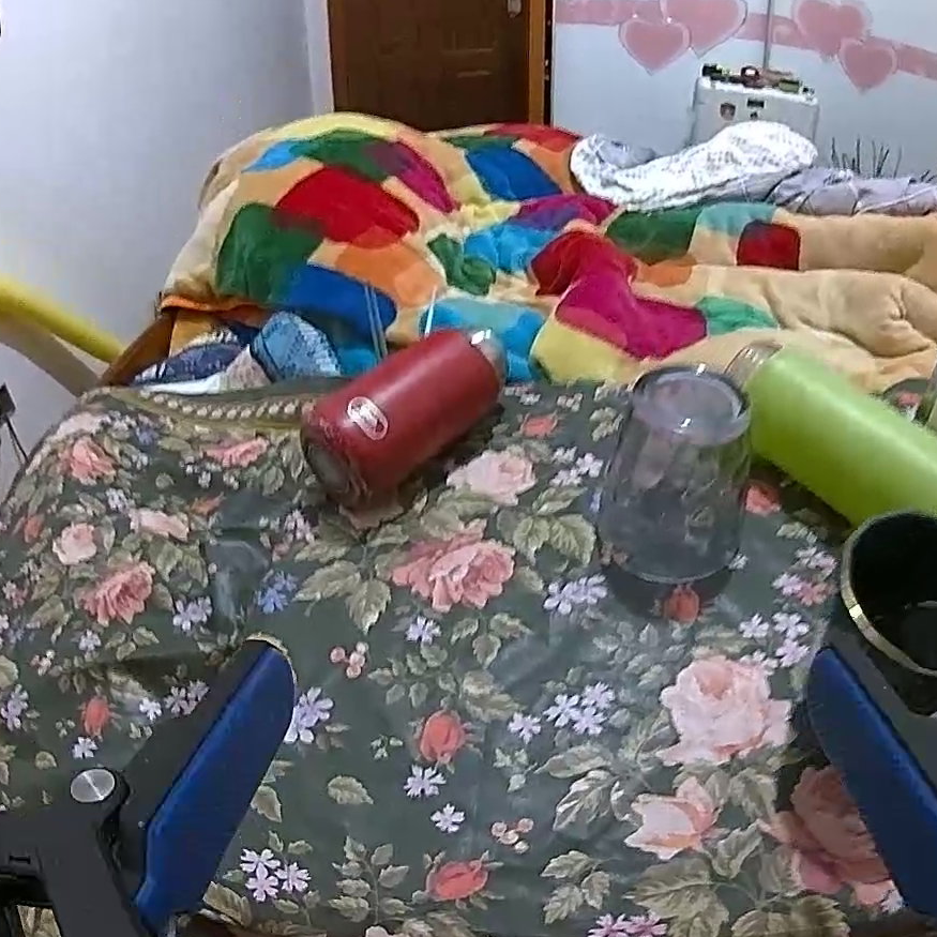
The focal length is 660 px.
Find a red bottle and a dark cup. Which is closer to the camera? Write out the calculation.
Red bottle: pixel (374, 431), depth ≈ 32.2 cm
Dark cup: pixel (903, 561), depth ≈ 22.5 cm
Compare the depths: 22.5 < 32.2
Answer: dark cup
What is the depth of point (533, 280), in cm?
78.2
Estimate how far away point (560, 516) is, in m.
0.34
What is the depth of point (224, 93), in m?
1.72
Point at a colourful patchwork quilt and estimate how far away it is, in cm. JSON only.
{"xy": [386, 232], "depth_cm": 70.5}
